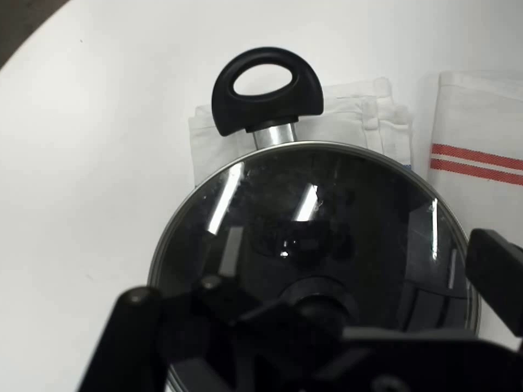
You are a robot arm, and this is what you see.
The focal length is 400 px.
Input: Give me a length estimate for the single pot handle. In centimeters, please.
Output: 7.9
Input: Determine the physical width of the single pot handle. In centimeters, please.
Output: 5.6
Input: Where along the depth axis is the single pot handle, counting from the camera? In centimeters, please.
Output: 29.2
